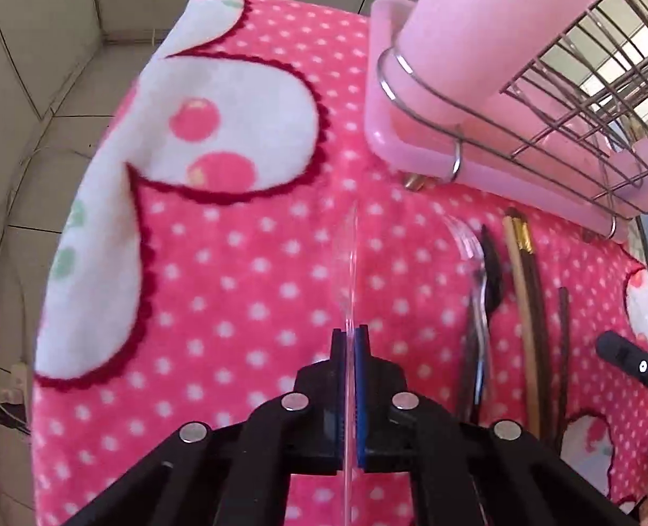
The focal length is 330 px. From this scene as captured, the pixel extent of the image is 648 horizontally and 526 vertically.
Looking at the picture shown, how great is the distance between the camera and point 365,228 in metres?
0.170

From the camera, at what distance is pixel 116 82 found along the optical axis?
0.681 m

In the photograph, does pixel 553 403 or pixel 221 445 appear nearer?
pixel 221 445

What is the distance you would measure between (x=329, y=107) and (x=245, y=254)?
10.8 centimetres

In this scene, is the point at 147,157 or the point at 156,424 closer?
the point at 156,424

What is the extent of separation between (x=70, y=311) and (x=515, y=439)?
0.172 meters

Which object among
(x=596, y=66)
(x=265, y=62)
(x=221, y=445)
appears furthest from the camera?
(x=596, y=66)

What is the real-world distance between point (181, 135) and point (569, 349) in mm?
289

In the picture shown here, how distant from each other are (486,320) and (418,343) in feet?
0.137

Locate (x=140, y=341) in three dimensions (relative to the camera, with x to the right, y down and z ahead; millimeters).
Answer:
(-82, 35, 127)

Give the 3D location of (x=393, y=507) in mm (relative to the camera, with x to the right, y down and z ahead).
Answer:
(32, 122, 128)

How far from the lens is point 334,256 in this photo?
0.162m

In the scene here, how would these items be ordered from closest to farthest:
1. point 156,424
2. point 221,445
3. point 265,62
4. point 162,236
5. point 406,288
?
point 221,445
point 156,424
point 162,236
point 406,288
point 265,62

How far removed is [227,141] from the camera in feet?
0.548

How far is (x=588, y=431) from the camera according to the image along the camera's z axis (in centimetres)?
16.7

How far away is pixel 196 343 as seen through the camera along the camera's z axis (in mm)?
135

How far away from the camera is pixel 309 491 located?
12.2cm

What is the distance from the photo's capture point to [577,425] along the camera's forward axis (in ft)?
0.548

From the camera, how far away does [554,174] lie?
17.4 cm

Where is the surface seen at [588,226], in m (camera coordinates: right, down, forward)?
(0.204, -0.026, 0.193)

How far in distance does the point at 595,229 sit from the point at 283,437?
26.4 centimetres

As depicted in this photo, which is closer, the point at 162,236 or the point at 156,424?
the point at 156,424

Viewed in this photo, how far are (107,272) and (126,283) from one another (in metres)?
0.011
